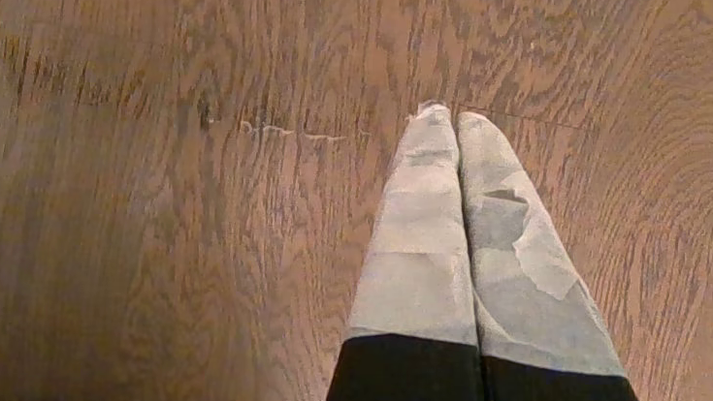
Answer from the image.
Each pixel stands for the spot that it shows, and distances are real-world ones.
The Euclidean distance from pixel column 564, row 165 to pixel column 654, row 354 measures 207 mm.
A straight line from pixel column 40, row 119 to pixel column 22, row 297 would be 166 mm long.
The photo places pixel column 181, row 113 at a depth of 578 mm.
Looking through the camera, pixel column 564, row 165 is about 573 mm away.
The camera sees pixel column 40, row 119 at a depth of 583 mm.
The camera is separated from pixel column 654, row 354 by 595 mm.
